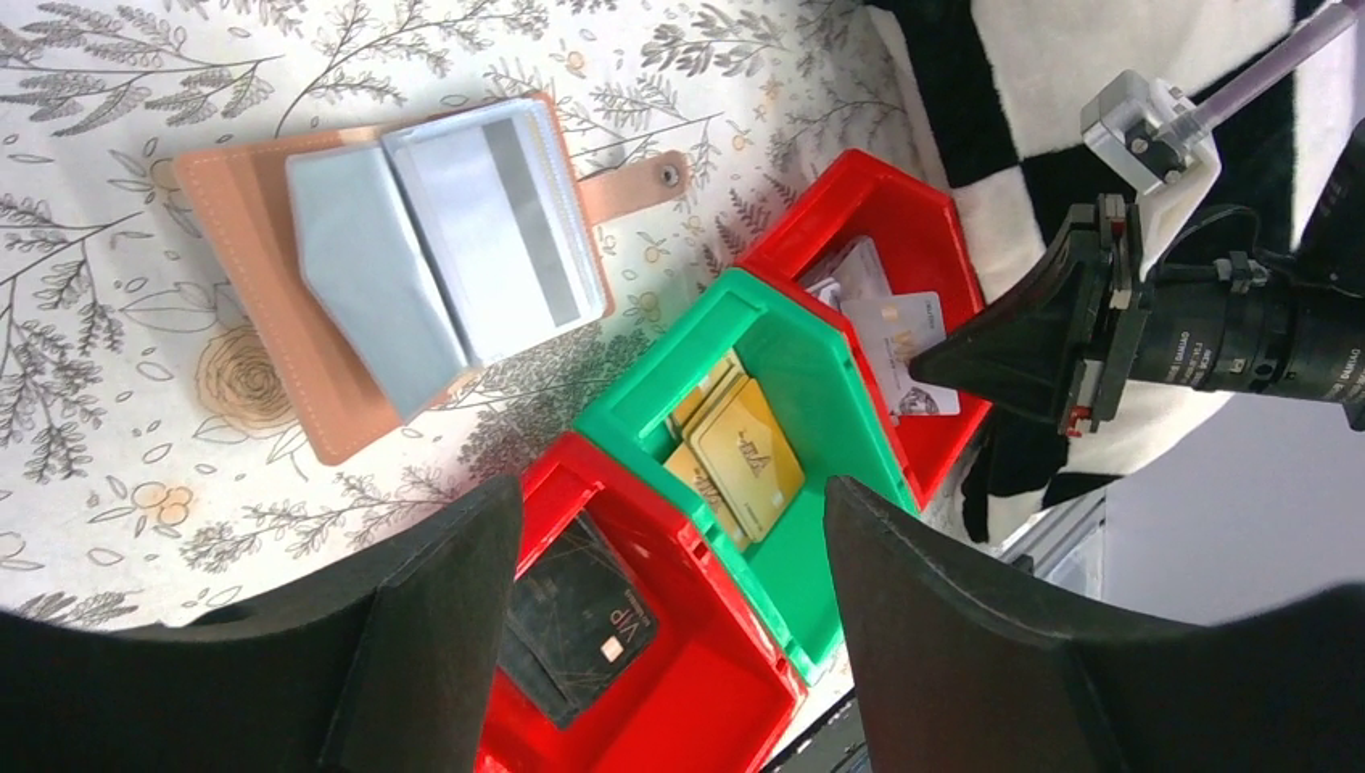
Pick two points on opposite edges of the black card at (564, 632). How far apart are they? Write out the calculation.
True span ~ 6.9 cm
Edge pixels: (516, 683), (624, 570)
Apparent span = sqrt((624 - 516)**2 + (683 - 570)**2) = 156 px
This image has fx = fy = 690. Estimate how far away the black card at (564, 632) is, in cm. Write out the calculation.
Distance from the camera = focal length * true span / apparent span = 690 * 6.9 / 156 = 30.5 cm
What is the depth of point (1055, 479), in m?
0.548
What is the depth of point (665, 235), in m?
0.361
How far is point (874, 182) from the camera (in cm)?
39.5
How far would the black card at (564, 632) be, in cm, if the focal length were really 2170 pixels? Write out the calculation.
Distance from the camera = focal length * true span / apparent span = 2170 * 6.9 / 156 = 96.0 cm
